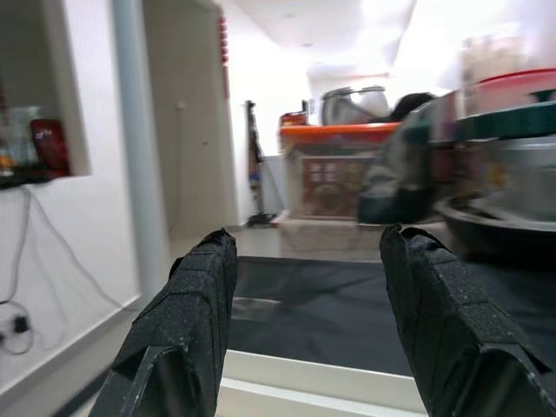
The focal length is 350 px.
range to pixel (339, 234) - 101.6 centimeters
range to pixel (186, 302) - 6.8 centimeters
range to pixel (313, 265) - 69.2 centimeters
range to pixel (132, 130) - 34.3 centimeters
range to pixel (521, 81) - 87.5 centimeters
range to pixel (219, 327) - 8.0 centimeters
